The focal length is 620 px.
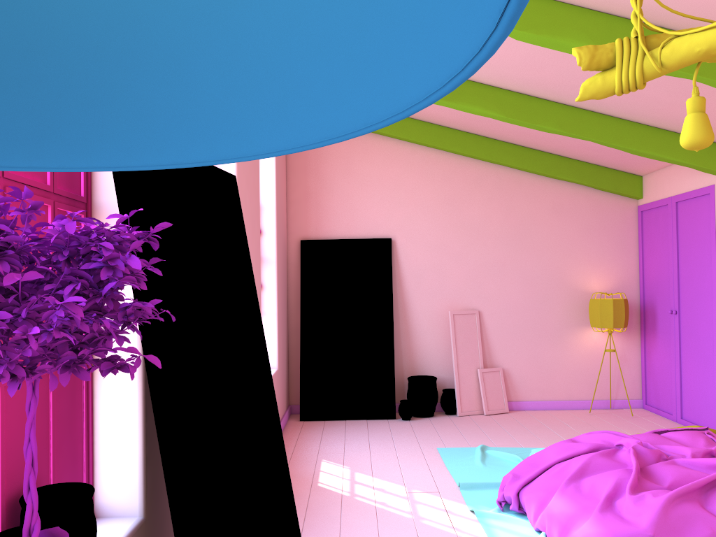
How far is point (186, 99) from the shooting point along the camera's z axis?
1.52 ft

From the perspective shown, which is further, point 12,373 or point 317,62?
point 12,373

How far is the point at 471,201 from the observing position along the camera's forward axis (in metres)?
7.90

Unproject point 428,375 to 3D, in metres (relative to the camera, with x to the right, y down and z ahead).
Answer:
(0.88, 1.25, 7.75)

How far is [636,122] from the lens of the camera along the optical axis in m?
6.04

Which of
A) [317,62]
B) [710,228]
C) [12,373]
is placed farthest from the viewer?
[710,228]

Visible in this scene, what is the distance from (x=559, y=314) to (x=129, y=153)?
26.0ft

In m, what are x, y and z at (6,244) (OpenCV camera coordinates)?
(-0.52, -0.05, 0.92)

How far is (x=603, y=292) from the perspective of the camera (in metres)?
7.67

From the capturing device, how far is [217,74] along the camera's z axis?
0.45 m

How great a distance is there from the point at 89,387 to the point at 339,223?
563 centimetres

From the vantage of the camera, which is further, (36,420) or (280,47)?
(36,420)

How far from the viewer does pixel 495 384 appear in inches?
304

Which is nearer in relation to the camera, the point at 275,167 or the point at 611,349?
the point at 275,167

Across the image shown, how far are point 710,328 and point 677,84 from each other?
8.88ft

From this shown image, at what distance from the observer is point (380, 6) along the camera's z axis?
34 cm

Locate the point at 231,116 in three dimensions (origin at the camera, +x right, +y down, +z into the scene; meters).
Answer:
(-0.09, -0.12, 0.45)

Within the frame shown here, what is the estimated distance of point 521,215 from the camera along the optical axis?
311 inches

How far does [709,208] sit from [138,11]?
703 cm

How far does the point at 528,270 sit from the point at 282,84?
25.6ft

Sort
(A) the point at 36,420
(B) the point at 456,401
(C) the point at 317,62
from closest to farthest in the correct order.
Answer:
(C) the point at 317,62 < (A) the point at 36,420 < (B) the point at 456,401

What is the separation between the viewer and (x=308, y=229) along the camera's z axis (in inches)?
310

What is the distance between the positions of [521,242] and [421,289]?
141cm
